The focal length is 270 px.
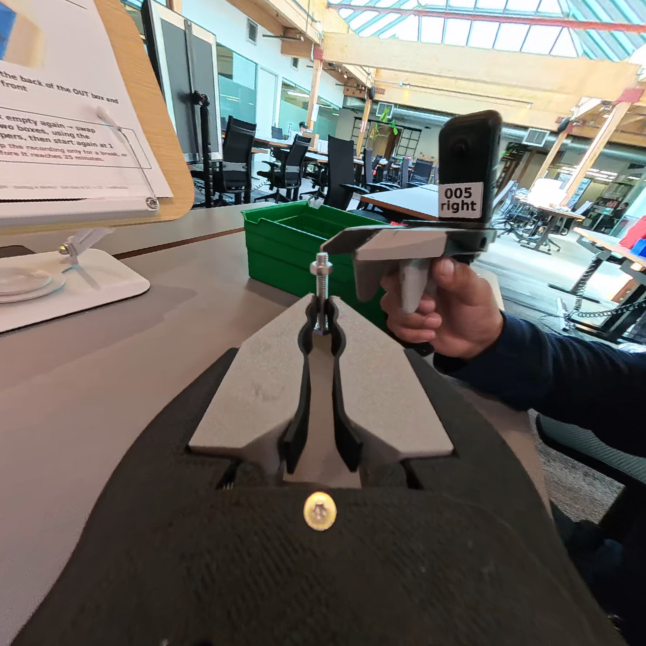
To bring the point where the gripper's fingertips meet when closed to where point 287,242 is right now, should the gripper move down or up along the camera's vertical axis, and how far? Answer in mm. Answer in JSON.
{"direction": "up", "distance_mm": 97}

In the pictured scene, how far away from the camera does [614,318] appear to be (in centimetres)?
240.2

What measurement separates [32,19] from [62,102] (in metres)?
0.062

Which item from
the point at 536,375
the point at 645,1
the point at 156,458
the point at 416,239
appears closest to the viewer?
the point at 156,458

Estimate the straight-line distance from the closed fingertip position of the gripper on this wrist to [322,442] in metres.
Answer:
0.136

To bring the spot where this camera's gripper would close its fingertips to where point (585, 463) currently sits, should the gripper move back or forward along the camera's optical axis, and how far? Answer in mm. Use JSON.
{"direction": "forward", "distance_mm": 214}

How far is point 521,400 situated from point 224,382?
334mm

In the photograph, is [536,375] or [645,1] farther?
[645,1]

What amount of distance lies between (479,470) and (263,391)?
5.7cm

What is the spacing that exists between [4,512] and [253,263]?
13.59 inches

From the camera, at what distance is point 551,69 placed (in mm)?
4933

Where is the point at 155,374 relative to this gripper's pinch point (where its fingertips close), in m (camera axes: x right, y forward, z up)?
(-0.154, 0.096, -0.063)

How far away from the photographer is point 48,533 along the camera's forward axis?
148 millimetres

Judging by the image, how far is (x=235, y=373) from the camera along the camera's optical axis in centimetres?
8.5

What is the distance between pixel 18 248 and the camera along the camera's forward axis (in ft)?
1.258

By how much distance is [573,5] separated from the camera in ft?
13.885

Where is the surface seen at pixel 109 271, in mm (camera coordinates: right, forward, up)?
(-294, 374, 72)

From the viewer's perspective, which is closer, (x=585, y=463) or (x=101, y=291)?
(x=101, y=291)

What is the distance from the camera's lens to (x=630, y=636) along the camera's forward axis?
0.669 ft

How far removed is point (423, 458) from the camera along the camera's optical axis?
63mm

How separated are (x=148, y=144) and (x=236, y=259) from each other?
0.696ft

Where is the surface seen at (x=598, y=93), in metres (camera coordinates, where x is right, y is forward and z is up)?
(4.866, 4.794, 4.068)

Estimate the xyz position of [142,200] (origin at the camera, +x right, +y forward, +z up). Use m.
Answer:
(-0.182, 0.274, 0.124)

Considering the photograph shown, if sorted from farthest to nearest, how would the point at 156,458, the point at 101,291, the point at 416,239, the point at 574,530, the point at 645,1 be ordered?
the point at 645,1
the point at 574,530
the point at 101,291
the point at 416,239
the point at 156,458

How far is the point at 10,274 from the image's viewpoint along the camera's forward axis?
0.313 metres

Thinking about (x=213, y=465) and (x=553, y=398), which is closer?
(x=213, y=465)

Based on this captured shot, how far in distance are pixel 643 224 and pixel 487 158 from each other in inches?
133.00
